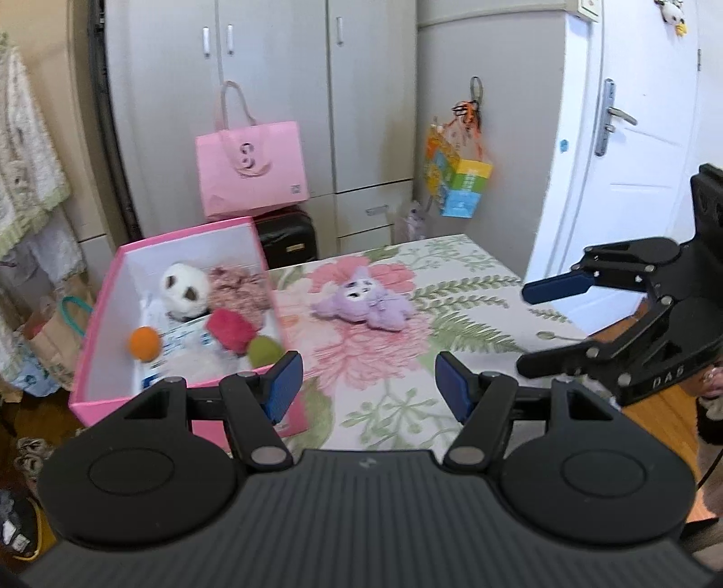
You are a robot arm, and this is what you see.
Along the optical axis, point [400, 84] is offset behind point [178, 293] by 69.1cm.
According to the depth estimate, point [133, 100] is 71.6cm from the camera.
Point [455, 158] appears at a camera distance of 87.9cm.
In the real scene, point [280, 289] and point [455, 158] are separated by 64.1cm, point to point.
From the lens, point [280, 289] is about 50.0cm away.
